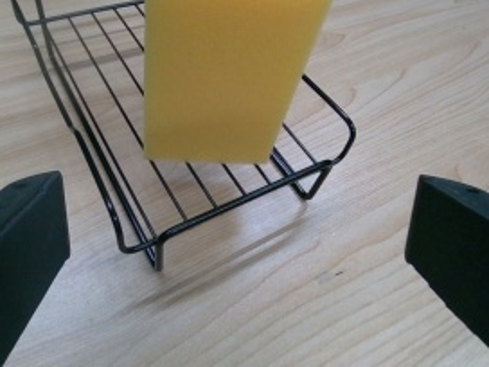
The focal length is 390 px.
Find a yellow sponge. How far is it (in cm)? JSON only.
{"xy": [238, 2], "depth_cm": 14.3}
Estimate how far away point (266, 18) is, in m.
0.15
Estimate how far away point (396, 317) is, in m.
0.21
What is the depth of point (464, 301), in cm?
7.5
